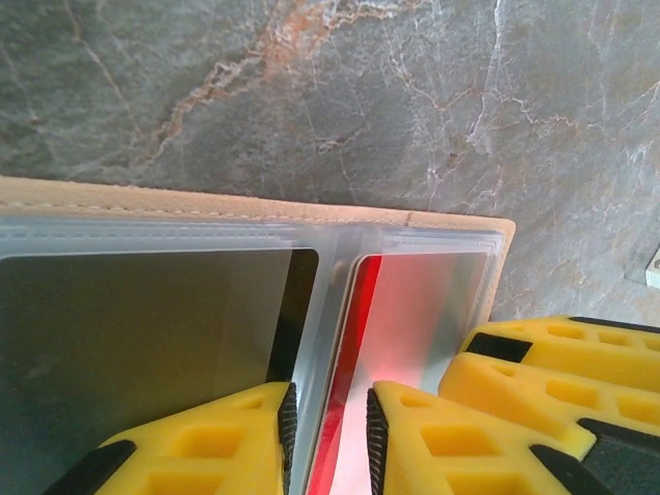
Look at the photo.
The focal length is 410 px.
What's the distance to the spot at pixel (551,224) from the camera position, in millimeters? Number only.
166
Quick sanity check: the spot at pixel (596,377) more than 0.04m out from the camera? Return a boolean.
true
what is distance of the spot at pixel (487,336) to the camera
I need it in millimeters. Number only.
124
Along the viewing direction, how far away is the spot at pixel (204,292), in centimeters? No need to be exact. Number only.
8
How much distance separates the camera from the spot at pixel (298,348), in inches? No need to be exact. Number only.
4
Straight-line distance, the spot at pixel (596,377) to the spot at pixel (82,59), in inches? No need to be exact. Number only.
5
